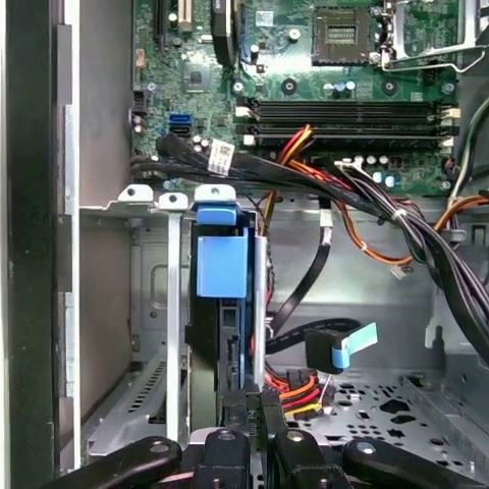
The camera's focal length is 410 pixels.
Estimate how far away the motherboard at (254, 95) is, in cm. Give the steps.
True size: about 24.1 cm
Edges: (134, 94), (457, 97)
Size in pixels = sqrt((457 - 134)^2 + (97 - 94)^2) = 323 px
Distance from the camera = focal length * true size / size in pixels = 410 * 24.1 / 323 = 30.6 cm
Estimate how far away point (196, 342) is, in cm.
17.9
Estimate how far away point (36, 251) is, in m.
0.159
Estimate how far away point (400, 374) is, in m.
0.326
